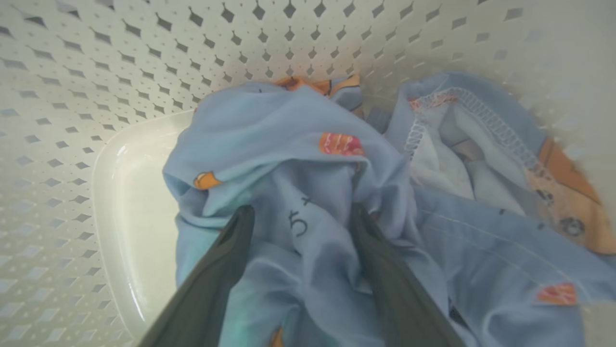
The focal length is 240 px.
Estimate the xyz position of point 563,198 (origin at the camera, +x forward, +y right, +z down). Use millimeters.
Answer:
(81, 91, 10)

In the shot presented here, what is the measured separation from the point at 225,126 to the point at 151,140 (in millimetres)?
91

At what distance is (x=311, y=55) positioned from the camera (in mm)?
110

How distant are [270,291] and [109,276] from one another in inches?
5.52

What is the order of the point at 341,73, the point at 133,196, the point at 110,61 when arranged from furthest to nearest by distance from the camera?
1. the point at 133,196
2. the point at 341,73
3. the point at 110,61

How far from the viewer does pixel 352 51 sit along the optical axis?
4.29 inches

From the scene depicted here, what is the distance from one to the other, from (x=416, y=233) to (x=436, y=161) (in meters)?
0.029

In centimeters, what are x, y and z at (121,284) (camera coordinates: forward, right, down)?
(15.6, -12.7, 7.9)

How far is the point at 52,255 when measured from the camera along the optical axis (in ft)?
0.415

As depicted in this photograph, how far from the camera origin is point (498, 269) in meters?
0.075

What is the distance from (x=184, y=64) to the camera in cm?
10.6

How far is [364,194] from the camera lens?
0.278 ft

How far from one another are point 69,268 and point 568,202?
9.65 inches

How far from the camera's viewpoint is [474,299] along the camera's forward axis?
0.257 feet

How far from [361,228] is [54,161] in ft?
0.544

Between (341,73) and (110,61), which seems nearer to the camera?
(110,61)

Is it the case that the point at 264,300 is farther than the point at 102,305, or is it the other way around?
the point at 102,305

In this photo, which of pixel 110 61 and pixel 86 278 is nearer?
pixel 110 61

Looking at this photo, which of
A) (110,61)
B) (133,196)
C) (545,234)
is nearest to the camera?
(545,234)

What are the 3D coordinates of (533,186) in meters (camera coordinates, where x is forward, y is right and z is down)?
(0.086, 0.085, 0.007)

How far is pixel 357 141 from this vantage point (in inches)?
3.27

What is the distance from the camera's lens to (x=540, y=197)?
0.085m

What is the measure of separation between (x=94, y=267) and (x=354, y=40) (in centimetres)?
20.3
